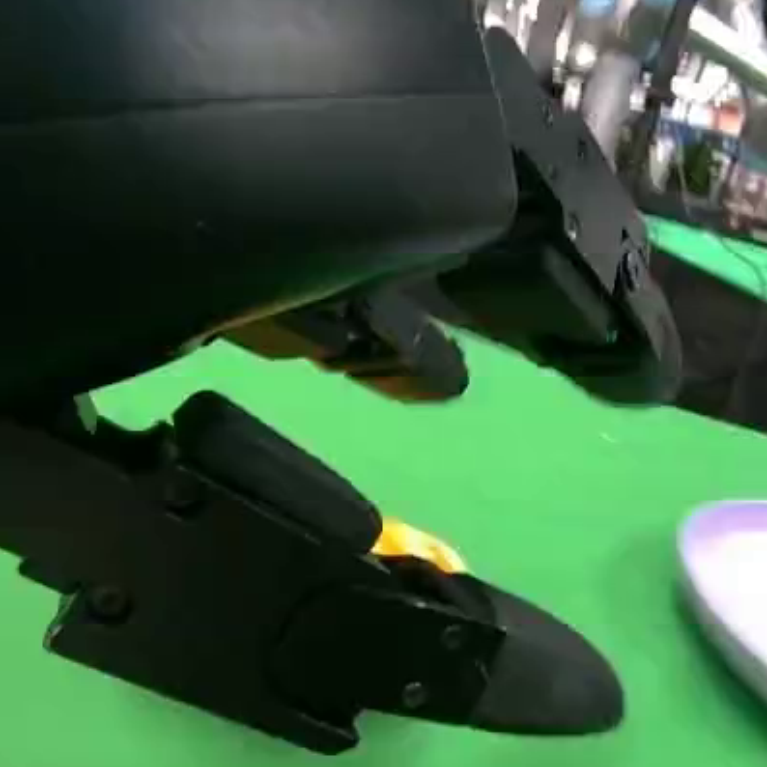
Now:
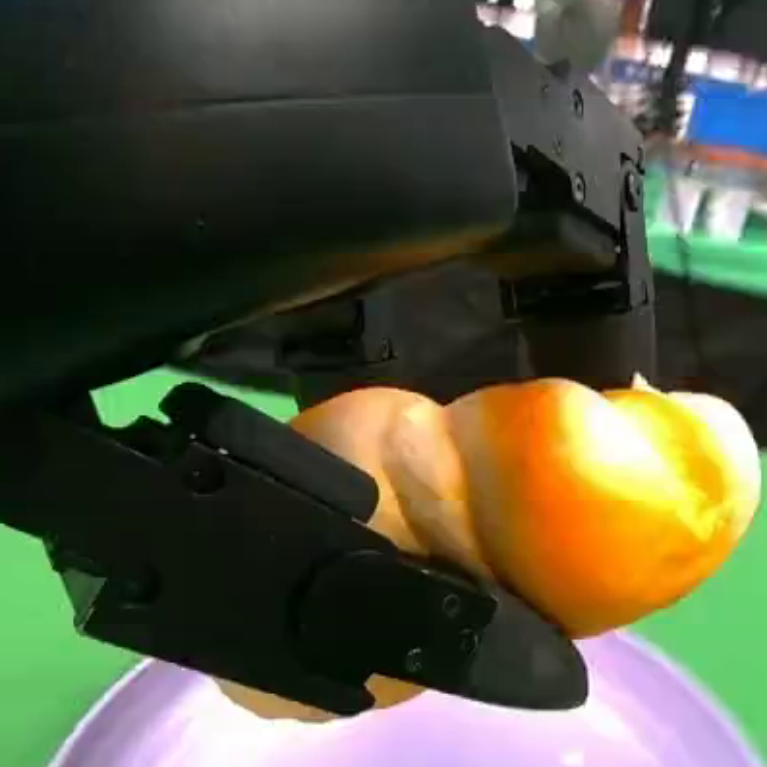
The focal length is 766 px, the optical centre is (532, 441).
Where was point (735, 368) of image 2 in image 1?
out of view
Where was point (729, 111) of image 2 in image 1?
out of view
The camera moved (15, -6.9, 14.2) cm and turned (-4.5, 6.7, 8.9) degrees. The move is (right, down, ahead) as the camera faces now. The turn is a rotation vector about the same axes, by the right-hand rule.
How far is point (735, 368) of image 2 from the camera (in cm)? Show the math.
In image 1: out of view, so can't triangulate
Depth by eye: about 99.3 cm
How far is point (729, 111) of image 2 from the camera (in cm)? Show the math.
In image 1: out of view, so can't triangulate
Depth by eye: about 99.0 cm
